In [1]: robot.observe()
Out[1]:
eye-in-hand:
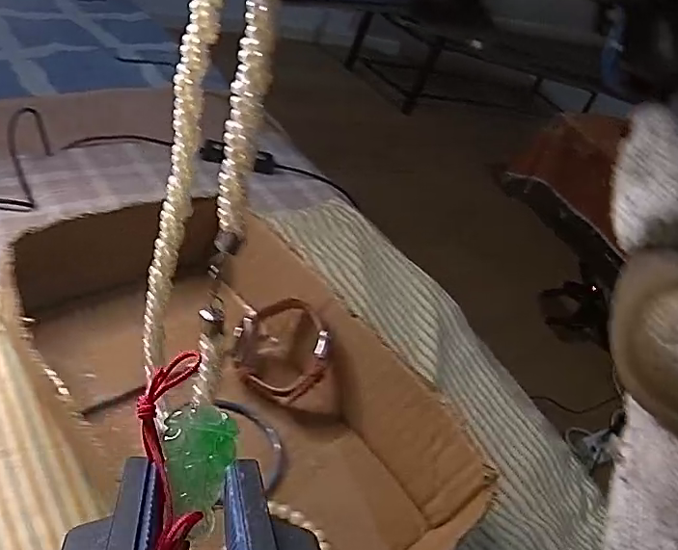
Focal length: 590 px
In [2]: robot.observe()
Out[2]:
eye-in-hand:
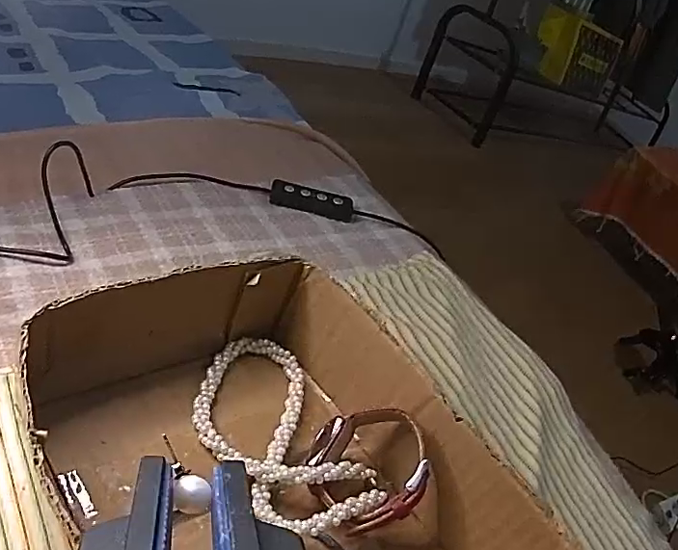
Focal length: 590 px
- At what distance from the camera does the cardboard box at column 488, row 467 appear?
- About 266 mm
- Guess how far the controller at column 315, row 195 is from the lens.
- About 494 mm
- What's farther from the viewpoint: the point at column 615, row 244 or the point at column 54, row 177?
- The point at column 615, row 244
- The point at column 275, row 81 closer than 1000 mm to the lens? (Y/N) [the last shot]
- N
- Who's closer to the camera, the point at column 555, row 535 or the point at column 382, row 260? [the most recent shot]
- The point at column 555, row 535
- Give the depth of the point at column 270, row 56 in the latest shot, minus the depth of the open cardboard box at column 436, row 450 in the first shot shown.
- 1560 mm
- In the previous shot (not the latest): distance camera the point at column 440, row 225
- About 1439 mm
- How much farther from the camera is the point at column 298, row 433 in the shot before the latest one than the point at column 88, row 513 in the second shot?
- 121 mm
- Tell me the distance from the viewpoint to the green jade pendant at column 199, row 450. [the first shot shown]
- About 119 mm
